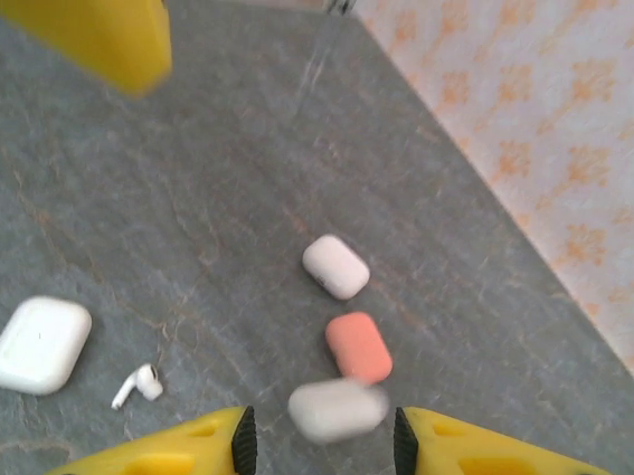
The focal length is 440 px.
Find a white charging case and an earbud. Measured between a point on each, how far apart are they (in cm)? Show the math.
White charging case: at (31, 360), depth ≈ 25.6 cm
Earbud: at (143, 379), depth ≈ 27.9 cm
Offset across the image ≈ 5.9 cm
Depth offset = 27.9 − 25.6 = 2.3 cm
Distance = √(offset across the image² + depth offset²) = √(5.9² + 2.3²) = 6.3 cm
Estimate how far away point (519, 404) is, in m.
0.41
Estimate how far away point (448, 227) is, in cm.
50.8
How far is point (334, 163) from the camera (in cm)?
49.2
